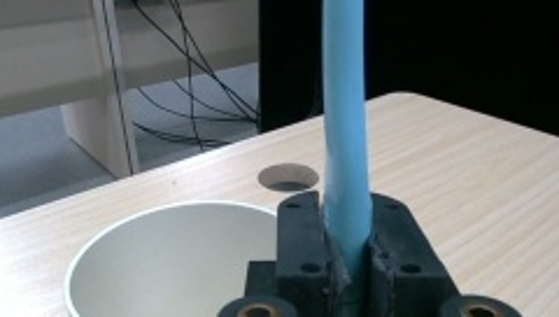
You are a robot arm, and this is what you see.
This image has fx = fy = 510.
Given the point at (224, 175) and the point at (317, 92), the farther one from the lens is the point at (317, 92).
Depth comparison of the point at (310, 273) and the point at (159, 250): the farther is the point at (159, 250).
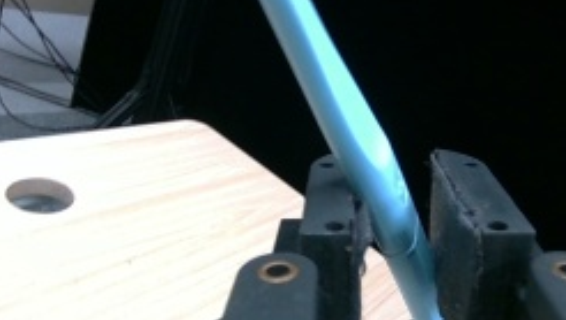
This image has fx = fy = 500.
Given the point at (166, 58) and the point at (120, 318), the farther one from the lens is the point at (166, 58).
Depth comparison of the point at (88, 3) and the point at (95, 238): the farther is the point at (88, 3).
